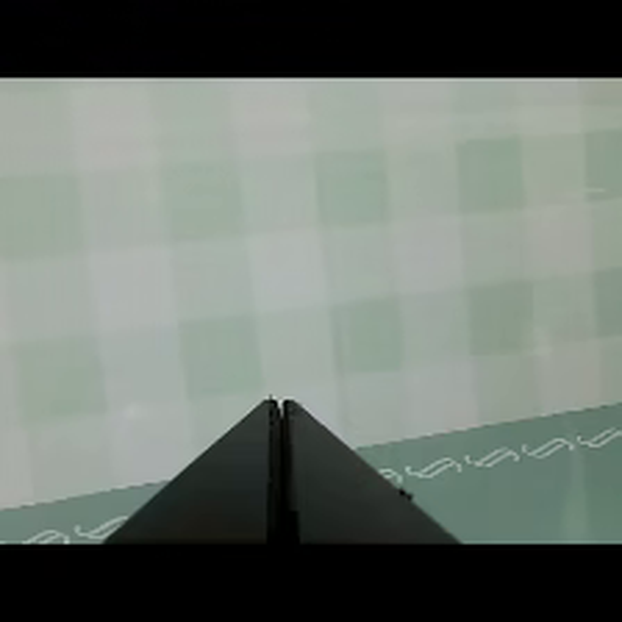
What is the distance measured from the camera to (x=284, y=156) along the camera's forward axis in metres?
0.343

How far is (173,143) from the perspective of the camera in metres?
0.331

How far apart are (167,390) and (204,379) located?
19 mm

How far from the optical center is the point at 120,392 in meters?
0.330

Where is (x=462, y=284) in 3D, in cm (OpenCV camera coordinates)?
(9.5, -2.0, 36.6)

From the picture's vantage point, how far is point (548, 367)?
380mm

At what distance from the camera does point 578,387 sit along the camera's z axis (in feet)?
1.261

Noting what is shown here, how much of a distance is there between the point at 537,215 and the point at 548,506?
16.7cm

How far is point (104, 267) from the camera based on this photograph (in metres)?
0.326

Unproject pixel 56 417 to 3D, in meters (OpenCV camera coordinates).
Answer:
(-0.113, 0.047, 0.325)

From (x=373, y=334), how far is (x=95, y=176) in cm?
16.2

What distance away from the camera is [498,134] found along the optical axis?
367 mm

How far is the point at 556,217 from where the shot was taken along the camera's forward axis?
1.235 feet

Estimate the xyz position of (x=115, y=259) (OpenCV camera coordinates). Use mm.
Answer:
(-86, -31, 327)

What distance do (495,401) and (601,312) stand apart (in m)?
0.082

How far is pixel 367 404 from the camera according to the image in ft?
1.174

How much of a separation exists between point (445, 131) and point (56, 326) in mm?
226

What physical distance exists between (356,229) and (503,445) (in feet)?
0.487
